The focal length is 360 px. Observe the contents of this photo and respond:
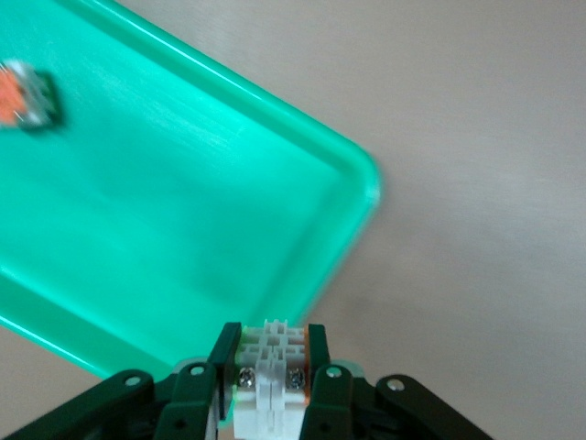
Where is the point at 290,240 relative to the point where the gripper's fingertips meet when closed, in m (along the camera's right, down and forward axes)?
(0.006, -0.050, 0.096)

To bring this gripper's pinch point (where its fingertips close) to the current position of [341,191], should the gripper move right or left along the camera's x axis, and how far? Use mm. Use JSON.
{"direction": "right", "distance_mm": 41}

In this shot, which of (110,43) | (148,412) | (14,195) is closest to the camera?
(148,412)

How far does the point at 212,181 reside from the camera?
253mm

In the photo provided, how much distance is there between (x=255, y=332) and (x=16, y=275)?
0.254m

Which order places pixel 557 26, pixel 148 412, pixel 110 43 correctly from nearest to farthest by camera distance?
pixel 148 412 < pixel 557 26 < pixel 110 43

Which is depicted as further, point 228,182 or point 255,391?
point 228,182

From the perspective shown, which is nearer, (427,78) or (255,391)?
(255,391)

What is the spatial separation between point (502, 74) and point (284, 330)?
20.4 cm

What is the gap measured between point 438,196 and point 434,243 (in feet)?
0.112

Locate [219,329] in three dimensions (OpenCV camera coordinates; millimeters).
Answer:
(-62, 85, 287)

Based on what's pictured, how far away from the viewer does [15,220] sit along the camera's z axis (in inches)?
10.84

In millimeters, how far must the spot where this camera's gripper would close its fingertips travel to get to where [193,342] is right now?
152

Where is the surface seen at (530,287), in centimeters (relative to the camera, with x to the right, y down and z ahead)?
(17.1, 4.6, 25.7)

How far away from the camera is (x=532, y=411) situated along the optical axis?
285 mm

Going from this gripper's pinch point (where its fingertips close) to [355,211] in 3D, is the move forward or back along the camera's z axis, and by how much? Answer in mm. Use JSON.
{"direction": "forward", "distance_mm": 62}

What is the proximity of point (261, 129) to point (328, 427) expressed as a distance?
19.4 cm

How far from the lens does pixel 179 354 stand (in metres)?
0.297

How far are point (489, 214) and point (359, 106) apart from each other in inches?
4.59

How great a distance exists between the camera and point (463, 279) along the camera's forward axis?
25.9 centimetres

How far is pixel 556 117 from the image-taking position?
22.4cm

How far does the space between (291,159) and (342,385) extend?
165 mm

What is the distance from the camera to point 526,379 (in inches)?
10.93

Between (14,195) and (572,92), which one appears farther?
(14,195)

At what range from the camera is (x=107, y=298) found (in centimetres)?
28.9

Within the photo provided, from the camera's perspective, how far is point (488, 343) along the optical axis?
0.272 meters

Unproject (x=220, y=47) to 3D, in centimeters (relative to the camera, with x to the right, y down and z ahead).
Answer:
(-4.9, -11.5, 22.9)
